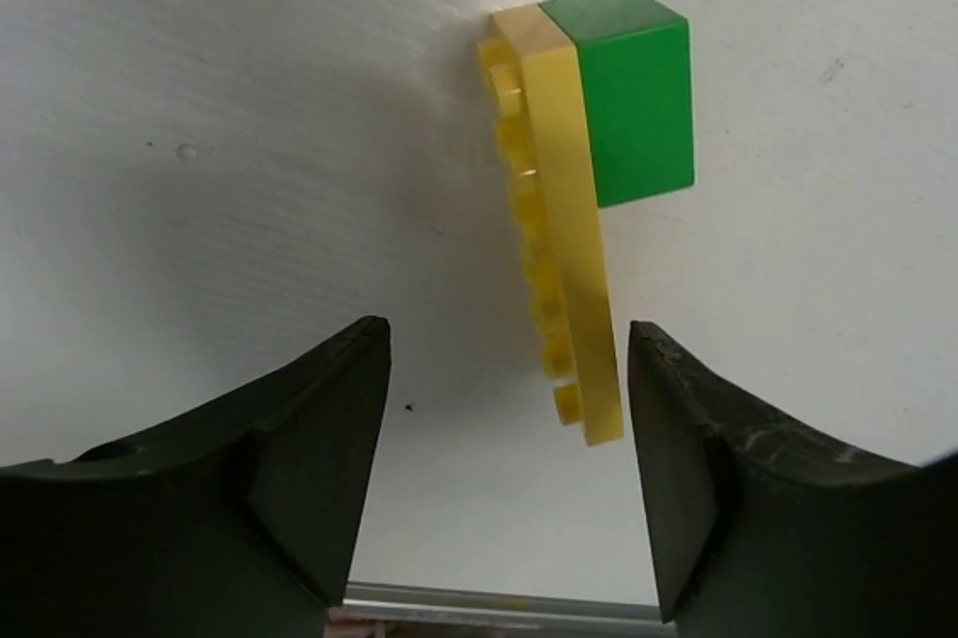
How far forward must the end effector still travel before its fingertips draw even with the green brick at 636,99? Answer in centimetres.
approx. 1.2 centimetres
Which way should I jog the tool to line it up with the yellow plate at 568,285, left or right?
right
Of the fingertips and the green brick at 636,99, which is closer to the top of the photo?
the green brick at 636,99
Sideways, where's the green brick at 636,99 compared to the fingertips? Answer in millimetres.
24 millimetres right
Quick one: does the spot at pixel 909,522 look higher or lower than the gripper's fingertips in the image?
lower
